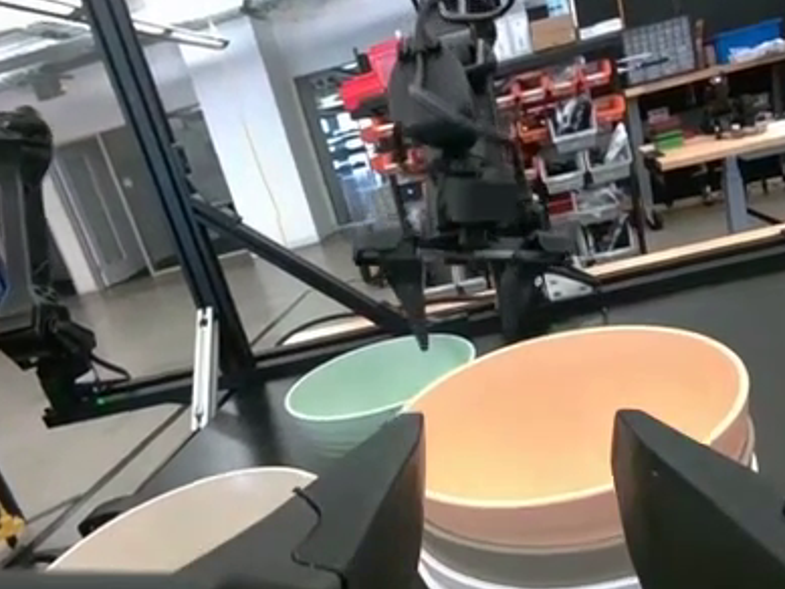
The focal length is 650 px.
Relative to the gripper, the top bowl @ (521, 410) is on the right.
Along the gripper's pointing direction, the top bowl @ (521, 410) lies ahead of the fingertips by 0.215 m.
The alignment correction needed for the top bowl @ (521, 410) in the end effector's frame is 0.025 m to the right and 0.110 m down.
